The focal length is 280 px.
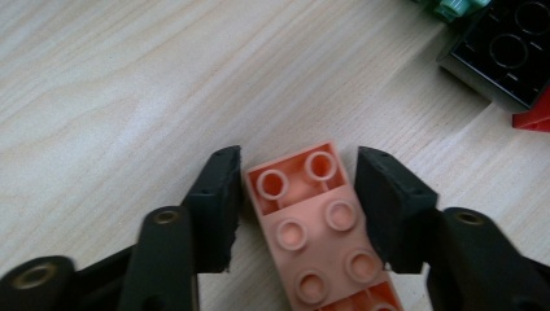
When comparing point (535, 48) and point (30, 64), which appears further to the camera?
point (30, 64)

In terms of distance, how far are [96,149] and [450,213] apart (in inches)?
4.97

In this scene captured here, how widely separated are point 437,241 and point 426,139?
5.9 centimetres

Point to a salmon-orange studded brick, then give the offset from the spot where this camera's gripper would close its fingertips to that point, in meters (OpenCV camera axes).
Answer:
[314,233], offset (0.003, 0.017, -0.024)

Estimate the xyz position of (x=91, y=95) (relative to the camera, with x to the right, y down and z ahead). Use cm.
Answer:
(-7.8, -2.6, 11.8)

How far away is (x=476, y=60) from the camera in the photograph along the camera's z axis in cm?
9.3

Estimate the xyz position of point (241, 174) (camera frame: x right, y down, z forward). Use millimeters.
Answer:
(-13, 7, 111)

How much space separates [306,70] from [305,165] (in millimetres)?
45

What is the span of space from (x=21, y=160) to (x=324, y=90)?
12.8cm

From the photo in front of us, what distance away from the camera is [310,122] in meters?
0.116

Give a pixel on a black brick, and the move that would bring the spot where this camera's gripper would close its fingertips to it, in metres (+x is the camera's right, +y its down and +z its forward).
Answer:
(506, 52), offset (0.069, -0.043, -0.018)

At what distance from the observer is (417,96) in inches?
4.60

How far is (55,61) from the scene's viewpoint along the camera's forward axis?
0.396 feet

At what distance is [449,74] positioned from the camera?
118mm

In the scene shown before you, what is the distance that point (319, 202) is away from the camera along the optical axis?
87mm

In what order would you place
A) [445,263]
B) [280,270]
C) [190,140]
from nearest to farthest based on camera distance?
[445,263], [280,270], [190,140]

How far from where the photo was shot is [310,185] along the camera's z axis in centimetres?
9.7

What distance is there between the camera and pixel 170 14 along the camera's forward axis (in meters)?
0.124

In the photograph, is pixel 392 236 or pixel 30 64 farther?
pixel 30 64
